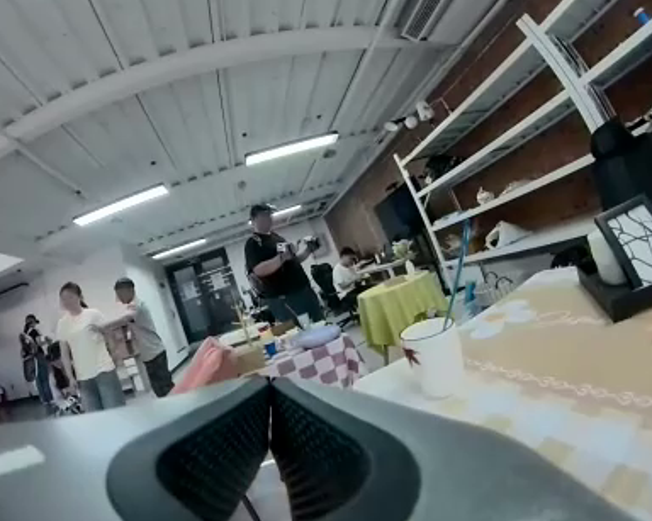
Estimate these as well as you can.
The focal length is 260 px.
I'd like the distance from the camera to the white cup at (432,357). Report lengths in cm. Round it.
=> 31 centimetres
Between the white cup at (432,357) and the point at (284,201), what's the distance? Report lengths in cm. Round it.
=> 500 centimetres
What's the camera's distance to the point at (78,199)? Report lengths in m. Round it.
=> 2.22 metres
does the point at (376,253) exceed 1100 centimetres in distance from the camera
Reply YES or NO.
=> NO
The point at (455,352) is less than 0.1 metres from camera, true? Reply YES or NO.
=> NO
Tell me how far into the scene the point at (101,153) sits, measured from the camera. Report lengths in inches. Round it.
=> 72 inches
